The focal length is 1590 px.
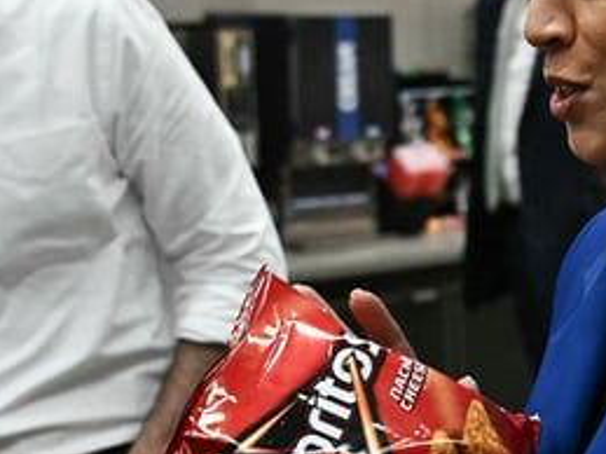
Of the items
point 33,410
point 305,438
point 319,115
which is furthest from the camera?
point 319,115

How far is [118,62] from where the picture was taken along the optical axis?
1.96 metres

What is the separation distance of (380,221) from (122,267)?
3576mm

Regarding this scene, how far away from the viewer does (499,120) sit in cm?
428

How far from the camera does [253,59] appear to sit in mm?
5136

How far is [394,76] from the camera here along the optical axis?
5507 mm

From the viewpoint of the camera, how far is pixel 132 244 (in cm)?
199

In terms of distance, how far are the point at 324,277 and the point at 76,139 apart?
3.05 metres

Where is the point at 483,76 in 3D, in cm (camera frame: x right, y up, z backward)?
(49, 42, -437)

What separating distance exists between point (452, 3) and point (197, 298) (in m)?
4.45

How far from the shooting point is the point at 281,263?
2.11 meters

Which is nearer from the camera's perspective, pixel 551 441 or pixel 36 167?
pixel 551 441

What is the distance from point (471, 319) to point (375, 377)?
4144mm

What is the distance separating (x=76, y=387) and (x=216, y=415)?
2.44ft

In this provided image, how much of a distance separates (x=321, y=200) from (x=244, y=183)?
3.30 meters

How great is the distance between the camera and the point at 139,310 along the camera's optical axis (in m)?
1.98

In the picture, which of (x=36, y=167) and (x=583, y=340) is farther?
(x=36, y=167)

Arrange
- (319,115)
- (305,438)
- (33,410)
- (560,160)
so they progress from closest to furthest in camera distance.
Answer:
(305,438) < (33,410) < (560,160) < (319,115)

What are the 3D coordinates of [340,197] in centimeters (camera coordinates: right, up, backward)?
(13, 10, -534)

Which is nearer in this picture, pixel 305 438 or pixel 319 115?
pixel 305 438

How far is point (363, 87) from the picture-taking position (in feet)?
17.5

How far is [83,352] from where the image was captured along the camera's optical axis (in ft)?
6.34

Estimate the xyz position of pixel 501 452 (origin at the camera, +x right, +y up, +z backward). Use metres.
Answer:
(0.15, -0.18, -1.24)
